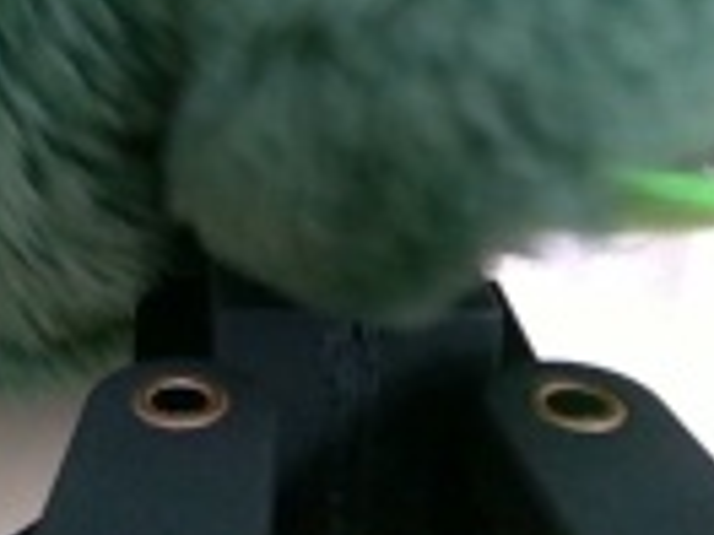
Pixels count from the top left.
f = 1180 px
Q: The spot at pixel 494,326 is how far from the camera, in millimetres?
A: 82 mm
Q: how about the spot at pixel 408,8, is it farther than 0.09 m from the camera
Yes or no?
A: No
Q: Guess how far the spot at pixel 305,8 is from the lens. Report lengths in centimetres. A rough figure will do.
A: 7 cm
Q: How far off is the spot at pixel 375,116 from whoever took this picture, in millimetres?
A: 70 mm
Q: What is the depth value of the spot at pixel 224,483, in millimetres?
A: 66 mm
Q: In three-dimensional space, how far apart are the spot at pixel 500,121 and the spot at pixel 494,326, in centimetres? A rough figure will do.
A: 2 cm
